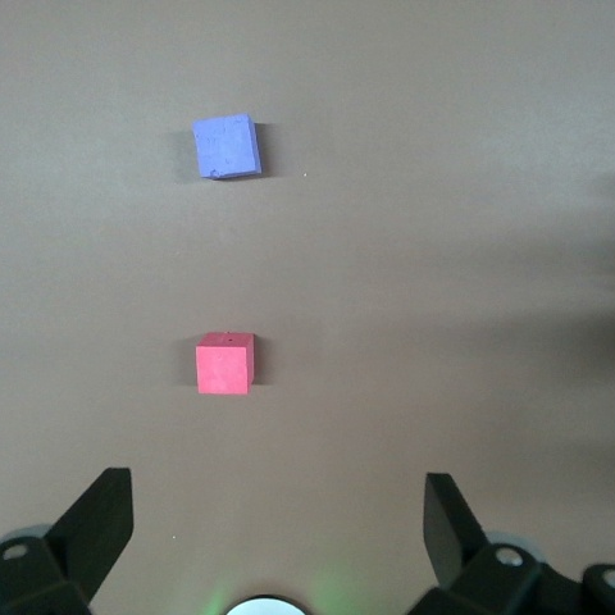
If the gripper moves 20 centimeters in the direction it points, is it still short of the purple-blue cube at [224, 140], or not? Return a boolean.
True
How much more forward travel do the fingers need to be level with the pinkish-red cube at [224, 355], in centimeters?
About 41.4 centimeters.
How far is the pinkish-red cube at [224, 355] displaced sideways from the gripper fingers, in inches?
3.5 inches to the left.
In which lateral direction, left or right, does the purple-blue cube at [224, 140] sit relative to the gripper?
Left.
